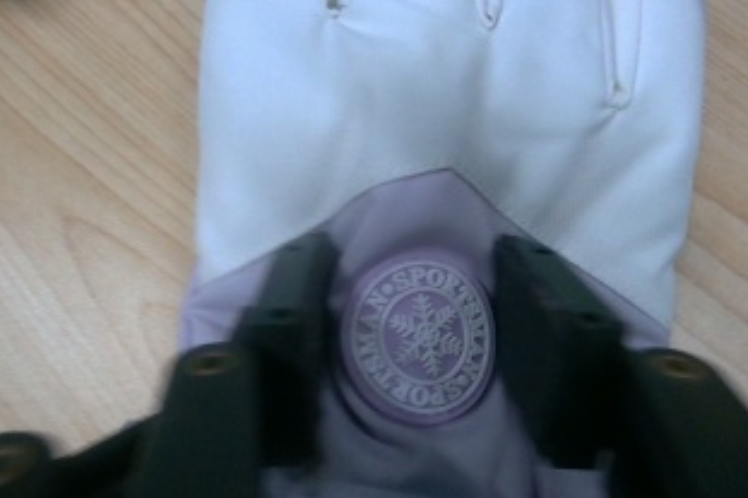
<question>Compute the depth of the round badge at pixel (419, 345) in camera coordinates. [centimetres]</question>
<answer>9.2</answer>
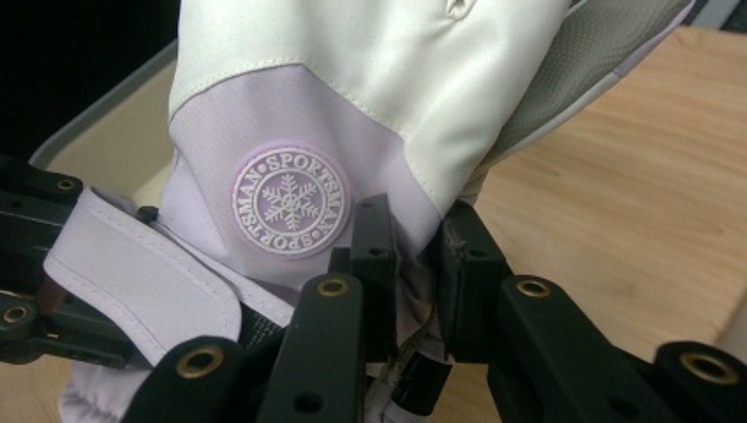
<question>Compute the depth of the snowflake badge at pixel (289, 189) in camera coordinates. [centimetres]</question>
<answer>8.7</answer>
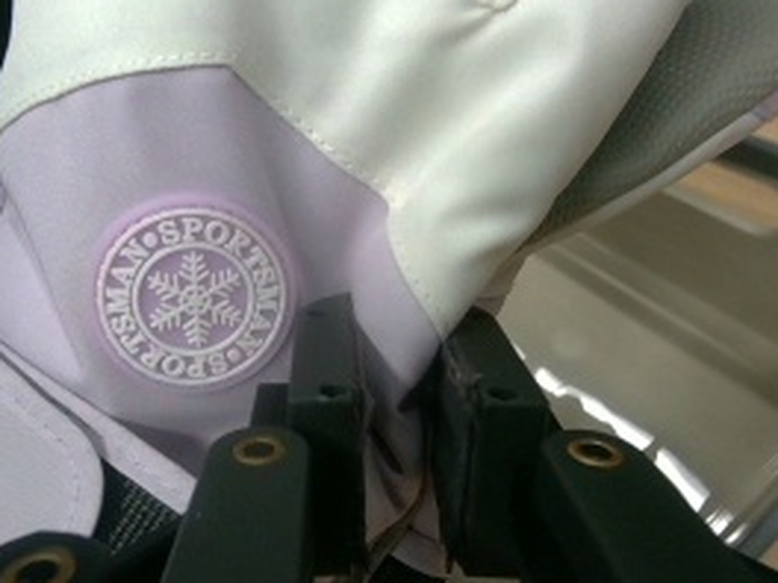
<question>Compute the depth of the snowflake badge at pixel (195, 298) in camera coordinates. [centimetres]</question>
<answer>8.8</answer>
